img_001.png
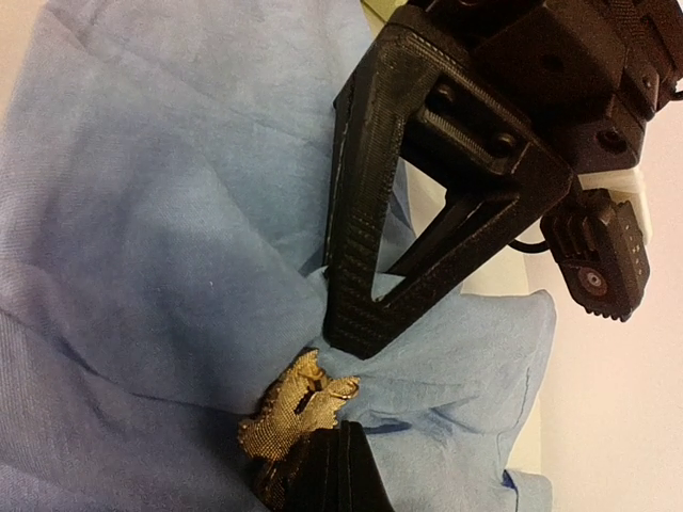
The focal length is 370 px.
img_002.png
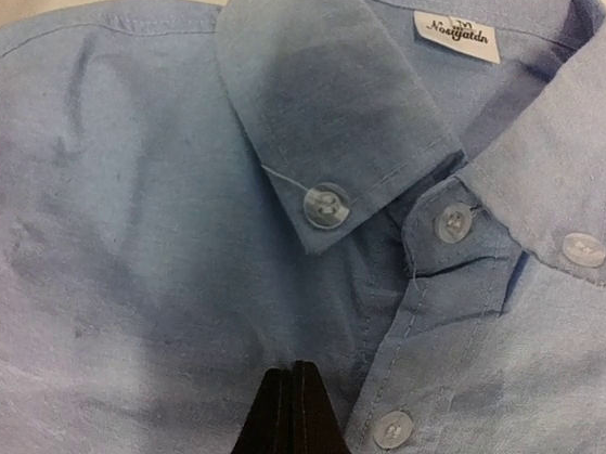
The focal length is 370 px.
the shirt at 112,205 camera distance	0.105 m.
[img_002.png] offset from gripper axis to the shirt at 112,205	Left: 0.053 m, up: 0.039 m.
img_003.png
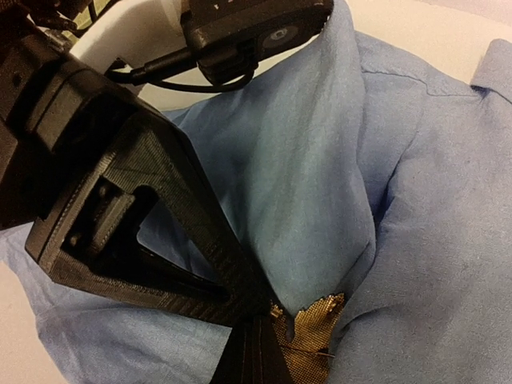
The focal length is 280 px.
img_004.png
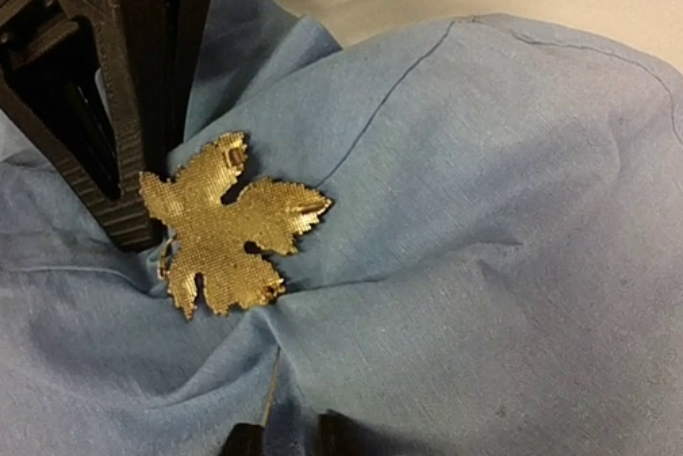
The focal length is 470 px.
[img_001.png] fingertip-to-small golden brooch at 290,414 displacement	Left: 0.010 m, up: 0.013 m, forward: 0.000 m.
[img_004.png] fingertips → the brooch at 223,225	0.056 m.
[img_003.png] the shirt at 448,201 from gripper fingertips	0.096 m.
